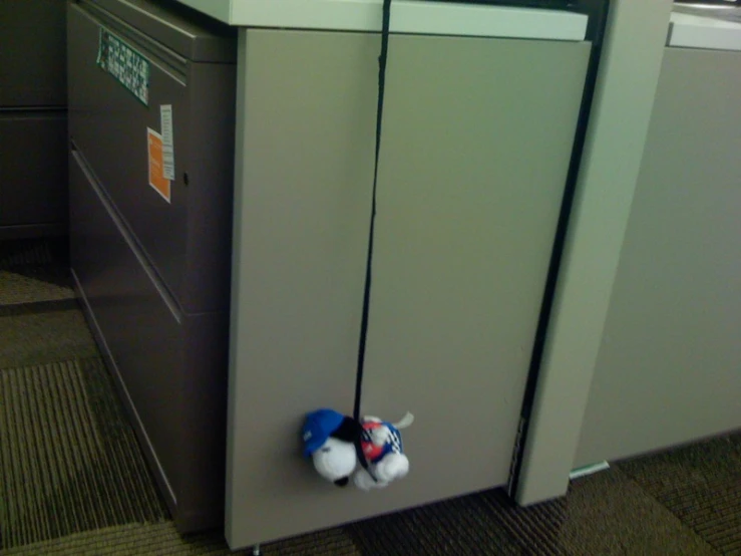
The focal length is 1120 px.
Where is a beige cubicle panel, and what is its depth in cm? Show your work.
Location: (423, 258)
Edges: (319, 527), (443, 37)
Apparent size = √((443 - 319)² + (527 - 37)²) = 505 px
Actual size ≈ 67.5 cm
Distance = focal length · actual size / apparent size = 1120 · 67.5 / 505 = 149.7 cm
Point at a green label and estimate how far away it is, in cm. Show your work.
Location: (124, 64)
Edges: (100, 29), (148, 102)
Apparent size = √((148 - 100)² + (102 - 29)²) = 87 px
Actual size ≈ 13.1 cm
Distance = focal length · actual size / apparent size = 1120 · 13.1 / 87 = 168.6 cm
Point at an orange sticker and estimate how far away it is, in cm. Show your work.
Location: (156, 164)
Edges: (150, 129), (167, 202)
Apparent size = √((167 - 150)² + (202 - 129)²) = 75 px
Actual size ≈ 10.4 cm
Distance = focal length · actual size / apparent size = 1120 · 10.4 / 75 = 155.3 cm
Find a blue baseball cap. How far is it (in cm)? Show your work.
Location: (319, 429)
Edges: (304, 455), (333, 409)
Apparent size = √((333 - 304)² + (455 - 409)²) = 54 px
Actual size ≈ 7.3 cm
Distance = focal length · actual size / apparent size = 1120 · 7.3 / 54 = 151.4 cm
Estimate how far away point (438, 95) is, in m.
1.43
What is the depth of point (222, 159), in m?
1.45
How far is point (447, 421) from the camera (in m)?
1.66
